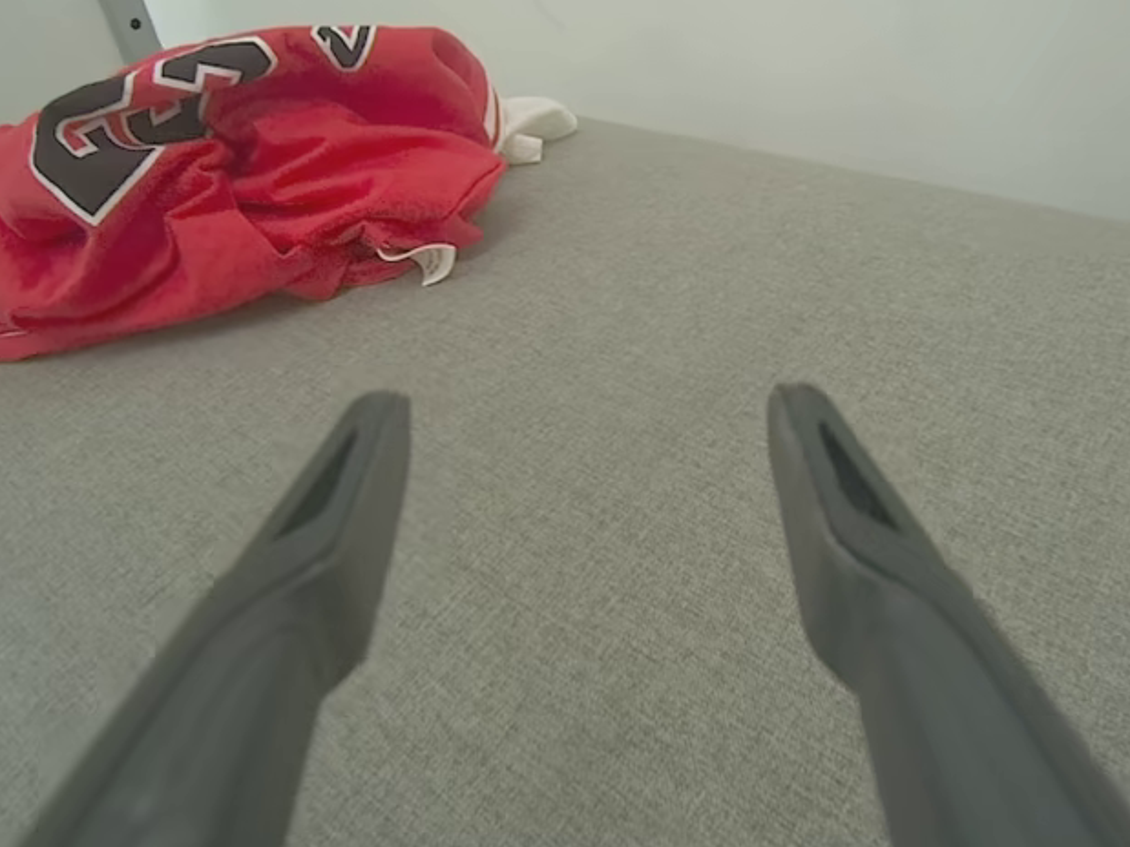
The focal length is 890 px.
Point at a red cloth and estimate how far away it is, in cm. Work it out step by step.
Position in the image: (212, 181)
Edges: (184, 47), (235, 305)
Apparent size = sqrt((235 - 184)^2 + (305 - 47)^2) = 263 px
True size ≈ 9.8 cm
Distance from the camera = focal length * true size / apparent size = 890 * 9.8 / 263 = 33.2 cm
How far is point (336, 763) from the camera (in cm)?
19.6
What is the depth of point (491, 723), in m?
0.20
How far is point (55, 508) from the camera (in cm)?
28.1
